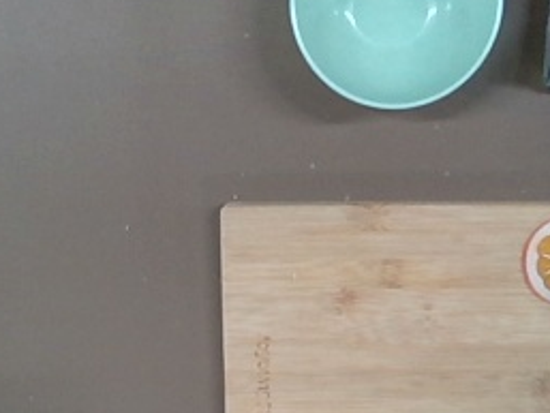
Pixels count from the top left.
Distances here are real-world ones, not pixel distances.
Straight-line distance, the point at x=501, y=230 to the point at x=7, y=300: 34 cm.
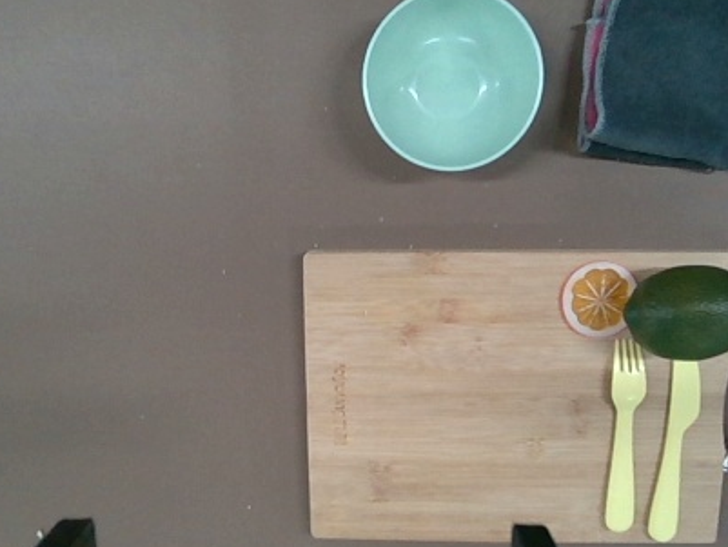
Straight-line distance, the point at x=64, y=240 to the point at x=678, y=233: 48 cm.
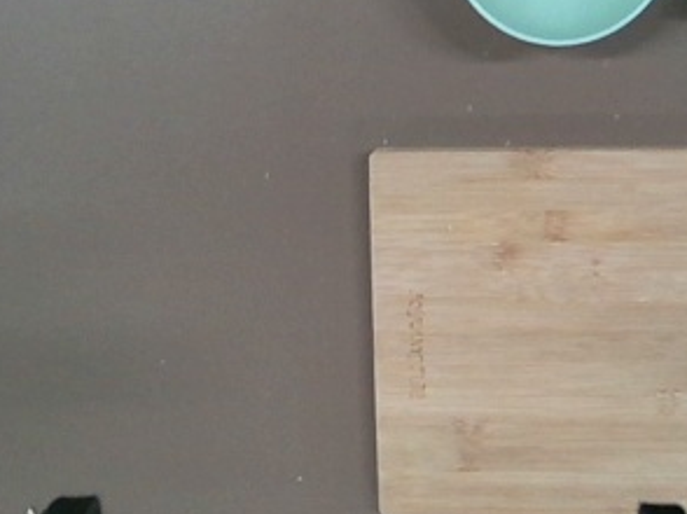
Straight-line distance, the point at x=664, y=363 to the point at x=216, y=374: 28 cm.
